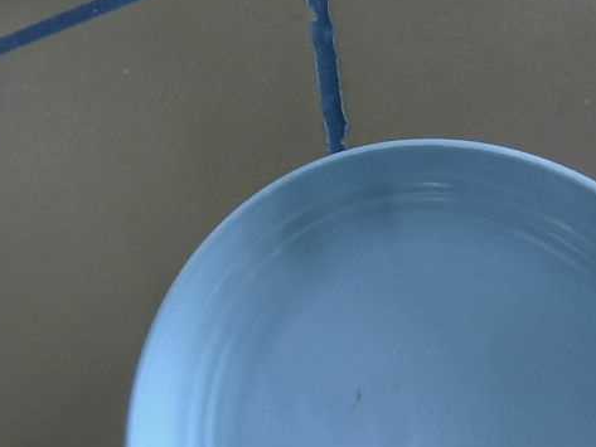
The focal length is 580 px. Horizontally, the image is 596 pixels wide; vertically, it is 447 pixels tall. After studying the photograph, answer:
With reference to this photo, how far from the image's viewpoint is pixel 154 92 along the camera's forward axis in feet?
0.895

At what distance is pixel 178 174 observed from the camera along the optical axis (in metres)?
0.260

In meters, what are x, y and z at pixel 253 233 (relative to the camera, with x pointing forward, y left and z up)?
(0.216, 0.016, -0.004)

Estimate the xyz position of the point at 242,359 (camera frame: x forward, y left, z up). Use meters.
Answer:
(0.223, 0.021, -0.052)

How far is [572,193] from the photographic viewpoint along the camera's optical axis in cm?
17.3

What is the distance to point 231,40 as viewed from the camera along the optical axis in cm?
26.1

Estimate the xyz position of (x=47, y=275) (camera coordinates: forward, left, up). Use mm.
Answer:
(278, 117, -24)

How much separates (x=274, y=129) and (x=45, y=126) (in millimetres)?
126

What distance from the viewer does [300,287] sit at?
22.0cm

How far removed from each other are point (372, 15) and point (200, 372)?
0.514 ft

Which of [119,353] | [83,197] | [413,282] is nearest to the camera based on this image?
[413,282]

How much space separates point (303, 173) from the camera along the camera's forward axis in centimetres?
20.5

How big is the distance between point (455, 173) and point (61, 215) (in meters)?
0.187

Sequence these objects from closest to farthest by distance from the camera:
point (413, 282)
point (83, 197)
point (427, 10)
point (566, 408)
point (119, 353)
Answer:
point (566, 408)
point (413, 282)
point (427, 10)
point (119, 353)
point (83, 197)

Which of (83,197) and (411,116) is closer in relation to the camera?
(411,116)

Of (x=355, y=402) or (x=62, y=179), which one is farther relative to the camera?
(x=62, y=179)

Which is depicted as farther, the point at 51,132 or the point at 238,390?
the point at 51,132

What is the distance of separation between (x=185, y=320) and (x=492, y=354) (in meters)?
0.111

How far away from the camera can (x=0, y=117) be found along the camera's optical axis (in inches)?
12.14

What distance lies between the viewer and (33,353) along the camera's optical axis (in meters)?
0.273

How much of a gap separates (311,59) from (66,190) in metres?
0.133

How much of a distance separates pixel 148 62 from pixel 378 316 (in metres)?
0.163

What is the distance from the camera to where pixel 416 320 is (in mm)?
203
